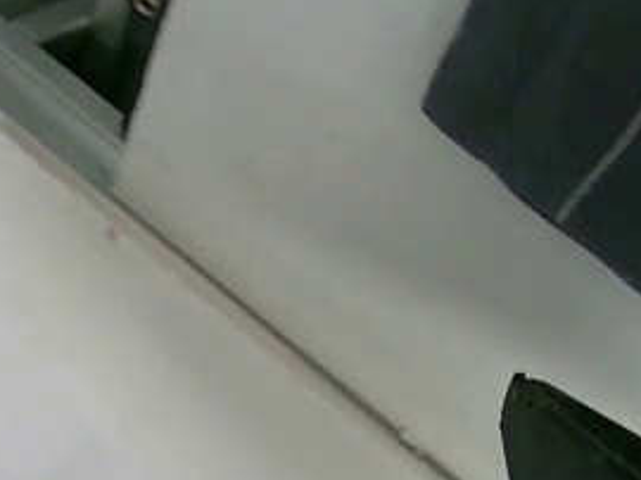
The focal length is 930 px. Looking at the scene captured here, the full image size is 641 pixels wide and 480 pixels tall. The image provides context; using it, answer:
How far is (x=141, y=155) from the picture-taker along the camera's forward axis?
212 millimetres

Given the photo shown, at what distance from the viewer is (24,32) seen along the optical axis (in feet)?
0.840

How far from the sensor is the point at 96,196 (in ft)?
0.738

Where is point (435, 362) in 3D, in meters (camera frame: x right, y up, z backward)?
(0.023, -0.025, -0.192)

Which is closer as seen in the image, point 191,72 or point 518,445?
point 518,445

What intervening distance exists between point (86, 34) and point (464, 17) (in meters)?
0.153

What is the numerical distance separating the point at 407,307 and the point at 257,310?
42 millimetres

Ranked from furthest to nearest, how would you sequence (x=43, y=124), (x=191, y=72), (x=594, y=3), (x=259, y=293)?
(x=43, y=124)
(x=259, y=293)
(x=191, y=72)
(x=594, y=3)

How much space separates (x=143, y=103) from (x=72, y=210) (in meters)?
0.039

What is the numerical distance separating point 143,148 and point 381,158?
0.063 metres

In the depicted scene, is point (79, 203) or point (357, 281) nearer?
point (357, 281)

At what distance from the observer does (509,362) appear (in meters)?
0.181

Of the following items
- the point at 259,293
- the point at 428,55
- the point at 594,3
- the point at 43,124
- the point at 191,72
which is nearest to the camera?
the point at 594,3

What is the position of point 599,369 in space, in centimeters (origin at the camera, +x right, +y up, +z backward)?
(5.0, -2.4, -17.0)

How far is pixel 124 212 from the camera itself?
22.6 cm

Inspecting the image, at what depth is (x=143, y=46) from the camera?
263 millimetres

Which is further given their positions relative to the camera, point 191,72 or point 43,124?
point 43,124

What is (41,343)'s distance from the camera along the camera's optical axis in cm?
26.3

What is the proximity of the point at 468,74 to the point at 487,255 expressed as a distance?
0.036 meters

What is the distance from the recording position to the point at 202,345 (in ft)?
0.736

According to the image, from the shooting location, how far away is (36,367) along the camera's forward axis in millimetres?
270

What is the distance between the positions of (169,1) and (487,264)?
0.269 feet

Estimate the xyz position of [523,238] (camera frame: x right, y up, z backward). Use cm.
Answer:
(3.6, 0.0, -16.7)
